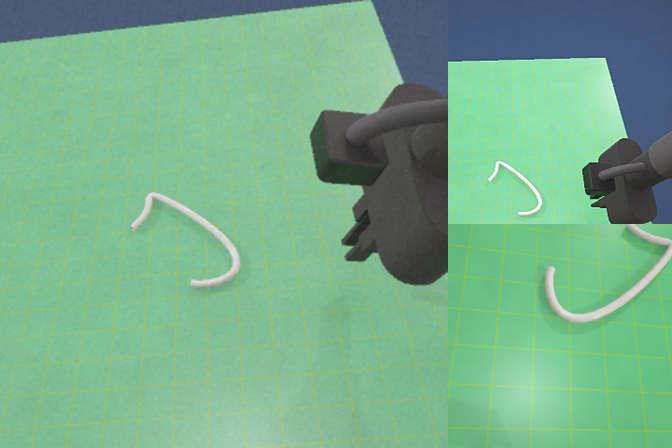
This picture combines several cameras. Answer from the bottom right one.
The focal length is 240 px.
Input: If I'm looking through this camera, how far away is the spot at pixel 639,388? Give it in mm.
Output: roughly 186 mm
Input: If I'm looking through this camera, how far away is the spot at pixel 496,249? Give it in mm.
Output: roughly 200 mm
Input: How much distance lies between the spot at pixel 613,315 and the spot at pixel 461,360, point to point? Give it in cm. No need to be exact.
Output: roughly 12 cm
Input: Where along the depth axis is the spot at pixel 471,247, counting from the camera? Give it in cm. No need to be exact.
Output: roughly 20 cm
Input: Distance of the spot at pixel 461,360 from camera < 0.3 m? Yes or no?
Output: yes
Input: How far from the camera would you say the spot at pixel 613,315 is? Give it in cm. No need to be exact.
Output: roughly 20 cm
